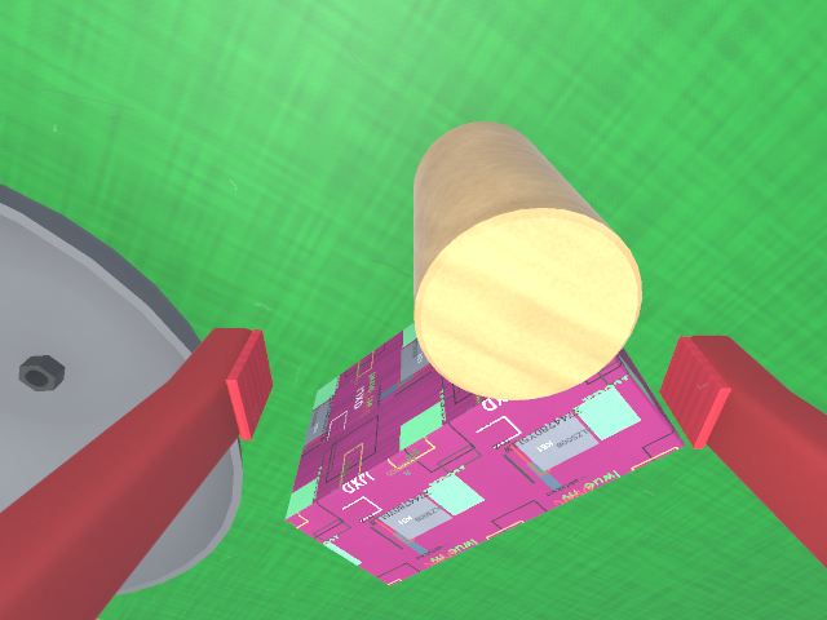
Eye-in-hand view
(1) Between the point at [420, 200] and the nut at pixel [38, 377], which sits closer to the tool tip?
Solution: Should be the point at [420, 200].
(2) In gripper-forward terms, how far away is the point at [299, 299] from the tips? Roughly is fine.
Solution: 7 cm ahead.
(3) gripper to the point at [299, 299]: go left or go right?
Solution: Going by the photo, left.
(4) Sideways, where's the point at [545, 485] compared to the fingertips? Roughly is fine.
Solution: My estimate is 3 cm right.
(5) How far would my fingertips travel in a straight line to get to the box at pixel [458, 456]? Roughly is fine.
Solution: Looks like 5 cm.
